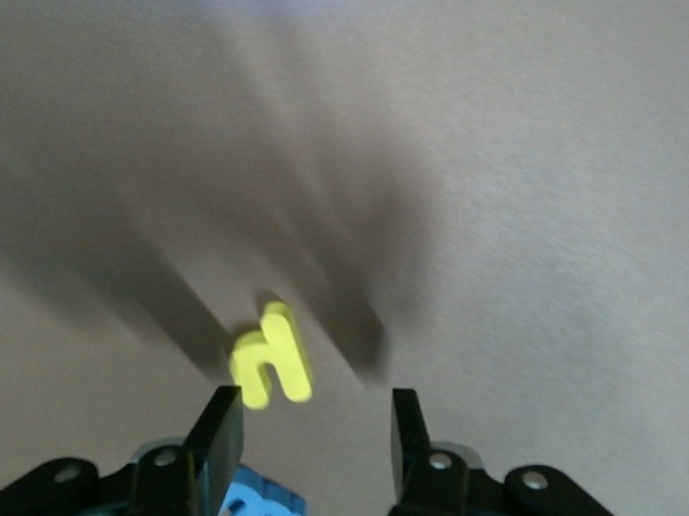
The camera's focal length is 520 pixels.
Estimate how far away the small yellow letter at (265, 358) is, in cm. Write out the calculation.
Physical span ≈ 2.4 cm
Edges: (231, 370), (301, 347)
Apparent span = √((301 - 231)² + (370 - 347)²) = 74 px
Distance from the camera = focal length × physical span / apparent span = 520 × 2.4 / 74 = 16.9 cm
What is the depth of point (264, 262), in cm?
15.5
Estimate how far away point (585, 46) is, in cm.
13.0
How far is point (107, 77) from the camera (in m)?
0.133
